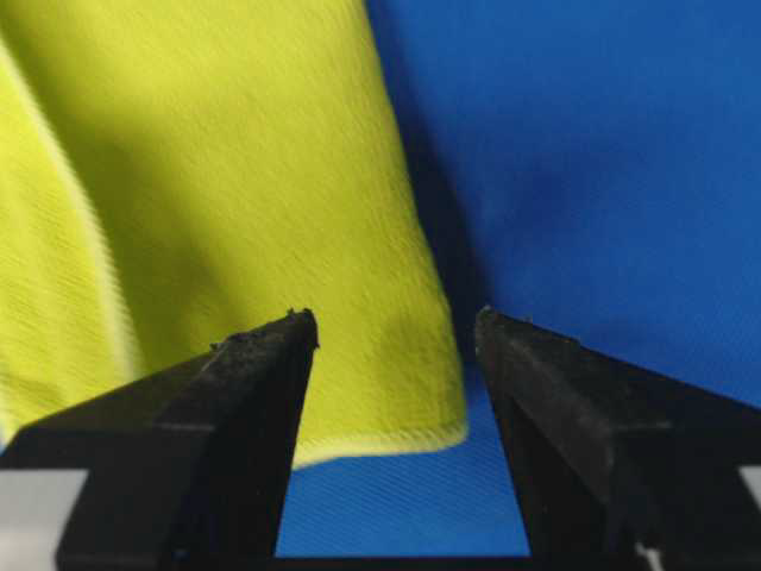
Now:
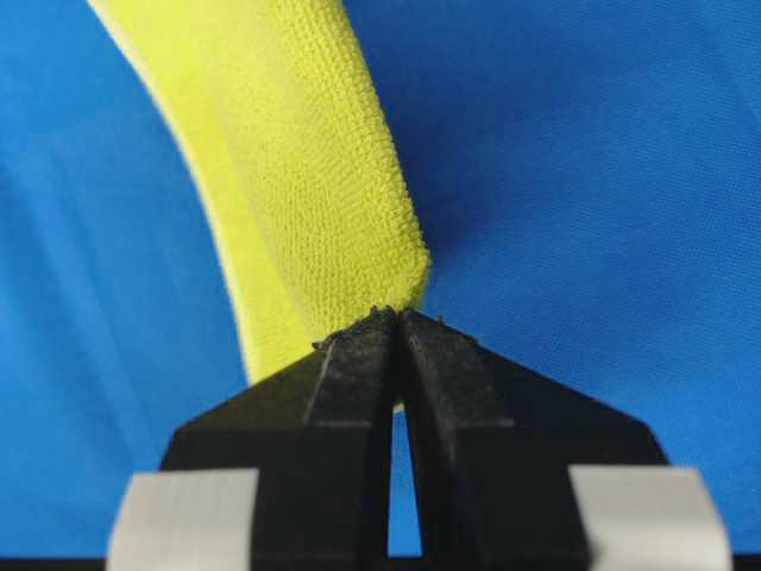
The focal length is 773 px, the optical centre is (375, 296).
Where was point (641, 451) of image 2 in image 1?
on the gripper
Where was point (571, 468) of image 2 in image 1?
on the gripper
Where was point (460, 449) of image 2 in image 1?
on the gripper
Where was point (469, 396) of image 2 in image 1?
on the gripper
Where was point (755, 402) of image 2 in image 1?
out of view
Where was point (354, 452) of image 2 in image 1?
on the gripper
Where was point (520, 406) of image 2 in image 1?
on the gripper
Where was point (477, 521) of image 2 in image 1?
on the gripper
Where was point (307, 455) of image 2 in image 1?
on the gripper
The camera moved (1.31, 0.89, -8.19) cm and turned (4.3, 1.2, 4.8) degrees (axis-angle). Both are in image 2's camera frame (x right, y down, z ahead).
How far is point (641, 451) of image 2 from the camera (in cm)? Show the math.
Match in image 1: it moves with the camera, so can't triangulate
Estimated depth: about 8.0 cm
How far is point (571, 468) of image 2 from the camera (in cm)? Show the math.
Match in image 1: it moves with the camera, so can't triangulate
Estimated depth: about 7.8 cm
